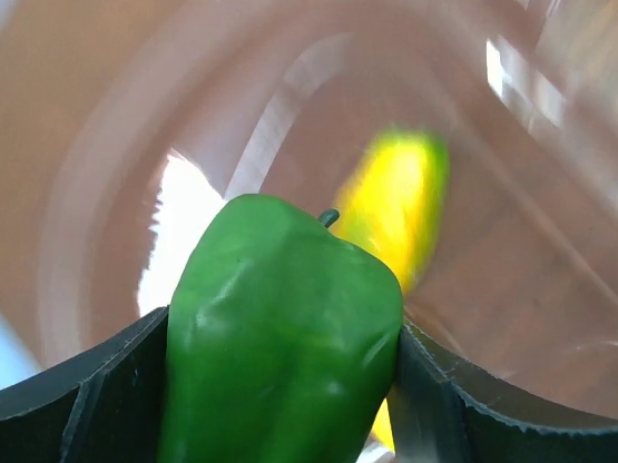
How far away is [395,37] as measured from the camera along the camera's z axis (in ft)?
1.003

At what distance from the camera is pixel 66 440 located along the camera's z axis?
6.9 cm

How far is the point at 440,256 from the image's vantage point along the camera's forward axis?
0.980 feet

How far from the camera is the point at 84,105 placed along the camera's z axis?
0.386 metres

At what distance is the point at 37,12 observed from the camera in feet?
1.311

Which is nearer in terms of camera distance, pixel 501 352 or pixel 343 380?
pixel 343 380

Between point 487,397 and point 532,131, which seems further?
point 532,131

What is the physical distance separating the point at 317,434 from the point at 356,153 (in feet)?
0.780

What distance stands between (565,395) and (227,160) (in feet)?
0.949

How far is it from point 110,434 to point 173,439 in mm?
20

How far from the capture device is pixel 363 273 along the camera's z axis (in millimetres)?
122

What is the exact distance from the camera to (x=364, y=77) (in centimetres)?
31.2

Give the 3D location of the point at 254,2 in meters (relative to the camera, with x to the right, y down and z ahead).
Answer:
(-0.042, -0.175, 0.336)

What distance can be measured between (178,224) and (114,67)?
15.0 cm

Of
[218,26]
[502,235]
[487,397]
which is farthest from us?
[218,26]

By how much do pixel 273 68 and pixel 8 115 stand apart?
27.4 centimetres

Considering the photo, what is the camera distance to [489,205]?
0.949ft

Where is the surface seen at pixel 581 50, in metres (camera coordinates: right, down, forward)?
(0.169, -0.112, 0.273)

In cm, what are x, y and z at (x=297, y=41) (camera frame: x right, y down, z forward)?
(-0.8, -14.1, 32.7)

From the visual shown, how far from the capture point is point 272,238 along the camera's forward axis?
11.3cm

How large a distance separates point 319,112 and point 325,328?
242 millimetres

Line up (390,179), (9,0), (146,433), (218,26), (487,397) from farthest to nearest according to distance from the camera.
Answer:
1. (9,0)
2. (218,26)
3. (390,179)
4. (146,433)
5. (487,397)

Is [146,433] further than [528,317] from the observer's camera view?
No
